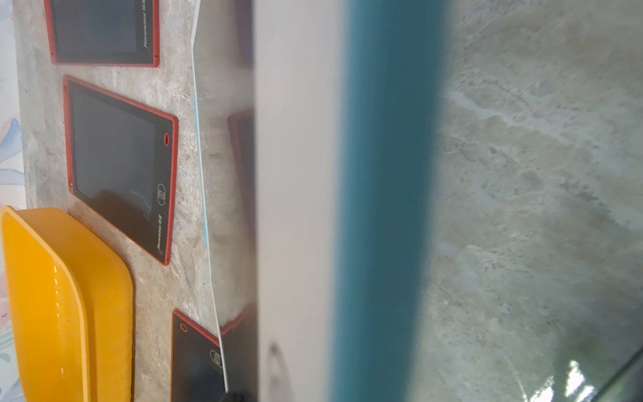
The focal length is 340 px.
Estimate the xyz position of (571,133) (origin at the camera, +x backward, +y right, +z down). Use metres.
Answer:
(-0.185, 0.116, -0.029)

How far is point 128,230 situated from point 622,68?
0.44m

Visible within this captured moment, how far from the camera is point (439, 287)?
0.22 metres

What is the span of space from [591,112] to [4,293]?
867mm

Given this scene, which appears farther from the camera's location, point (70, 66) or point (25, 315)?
point (25, 315)

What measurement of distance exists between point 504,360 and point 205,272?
0.26 meters

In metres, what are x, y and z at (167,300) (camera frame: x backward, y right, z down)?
(-0.382, -0.186, 0.111)

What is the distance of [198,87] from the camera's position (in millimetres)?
277

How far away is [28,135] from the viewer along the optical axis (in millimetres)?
508

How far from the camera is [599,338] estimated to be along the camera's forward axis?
19.6 centimetres

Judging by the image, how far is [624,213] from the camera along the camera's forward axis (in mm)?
183

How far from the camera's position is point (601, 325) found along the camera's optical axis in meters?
0.20

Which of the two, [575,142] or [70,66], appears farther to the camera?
[70,66]

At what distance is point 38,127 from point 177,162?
1.132 feet

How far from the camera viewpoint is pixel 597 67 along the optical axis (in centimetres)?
17.8

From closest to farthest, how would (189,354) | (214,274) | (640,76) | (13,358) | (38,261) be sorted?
(640,76) → (214,274) → (189,354) → (38,261) → (13,358)

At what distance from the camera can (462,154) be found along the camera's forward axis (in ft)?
0.67

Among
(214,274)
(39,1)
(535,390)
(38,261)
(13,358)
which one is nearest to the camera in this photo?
(535,390)

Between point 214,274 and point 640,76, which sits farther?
point 214,274

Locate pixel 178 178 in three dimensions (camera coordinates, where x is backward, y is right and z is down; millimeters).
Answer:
(-331, -146, -21)

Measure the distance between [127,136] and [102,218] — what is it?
135 millimetres

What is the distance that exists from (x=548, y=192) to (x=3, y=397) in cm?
103.2

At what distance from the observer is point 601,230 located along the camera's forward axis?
0.615 ft
